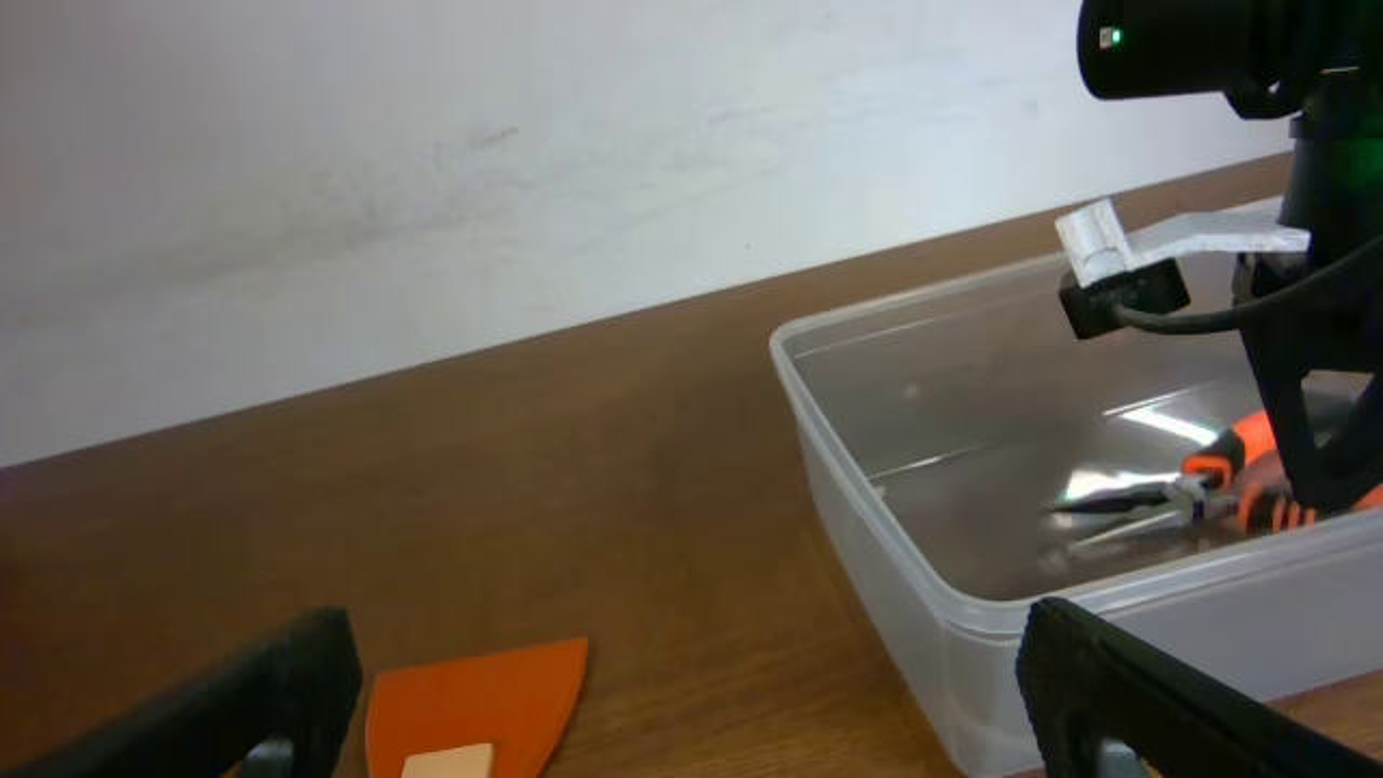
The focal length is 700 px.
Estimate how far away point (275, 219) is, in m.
0.54
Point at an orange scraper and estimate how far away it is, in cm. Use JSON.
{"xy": [498, 699], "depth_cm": 29.0}
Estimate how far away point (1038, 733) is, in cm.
9.2
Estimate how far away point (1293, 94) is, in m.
0.24
